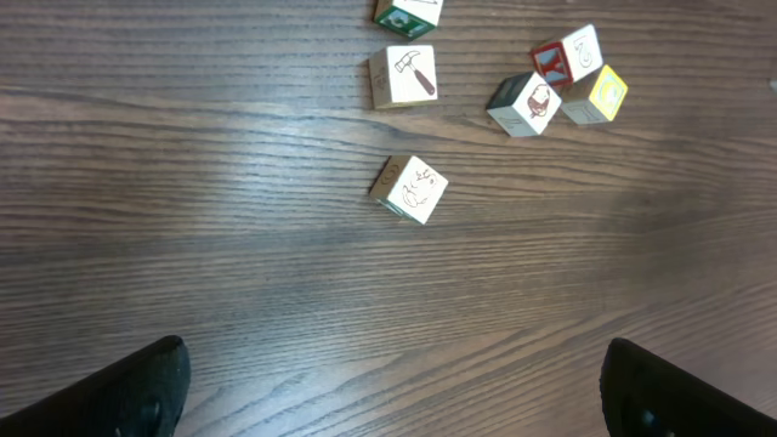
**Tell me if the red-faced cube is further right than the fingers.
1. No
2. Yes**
2

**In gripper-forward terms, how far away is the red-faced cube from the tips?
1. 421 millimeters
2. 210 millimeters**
2

